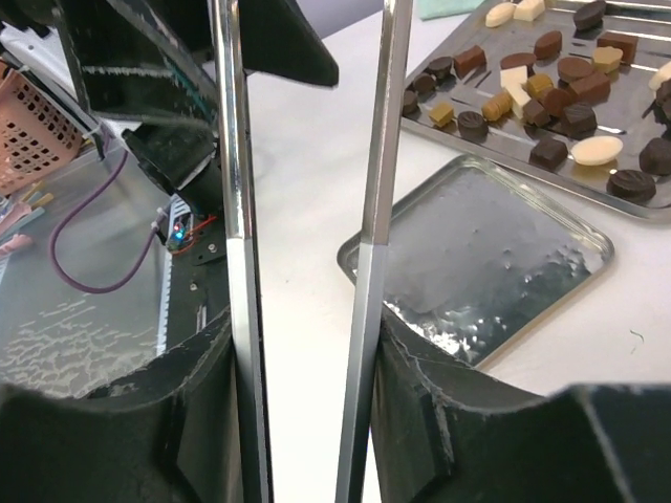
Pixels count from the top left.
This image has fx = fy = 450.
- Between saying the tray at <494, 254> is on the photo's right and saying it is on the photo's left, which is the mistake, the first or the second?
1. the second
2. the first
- 1
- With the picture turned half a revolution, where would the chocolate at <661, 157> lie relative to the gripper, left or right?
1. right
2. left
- 2
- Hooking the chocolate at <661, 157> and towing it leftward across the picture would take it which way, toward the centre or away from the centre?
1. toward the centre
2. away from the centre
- 1
